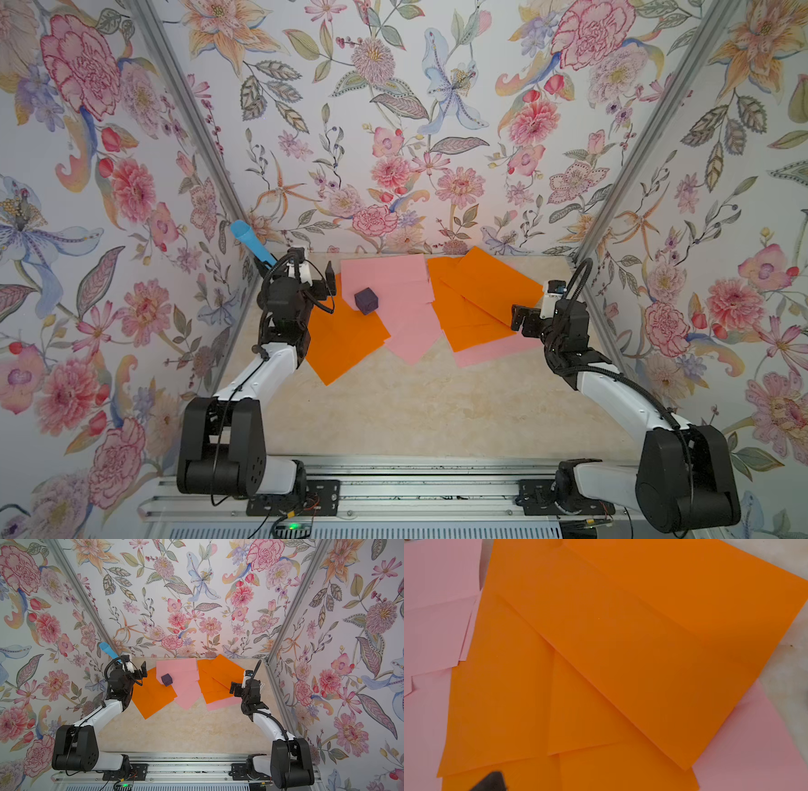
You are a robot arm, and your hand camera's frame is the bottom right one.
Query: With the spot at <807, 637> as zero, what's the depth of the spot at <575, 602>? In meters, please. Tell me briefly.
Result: My estimate is 0.090 m.
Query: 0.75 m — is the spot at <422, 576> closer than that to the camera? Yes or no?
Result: Yes
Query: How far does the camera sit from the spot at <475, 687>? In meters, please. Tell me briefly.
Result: Somewhere near 0.350 m.
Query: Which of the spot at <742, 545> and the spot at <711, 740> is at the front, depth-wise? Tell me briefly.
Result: The spot at <711, 740> is closer.
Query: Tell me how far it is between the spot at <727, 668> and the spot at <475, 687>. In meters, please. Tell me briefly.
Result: They're about 0.256 m apart.
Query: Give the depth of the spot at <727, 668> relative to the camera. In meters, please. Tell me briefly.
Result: Somewhere near 0.279 m.
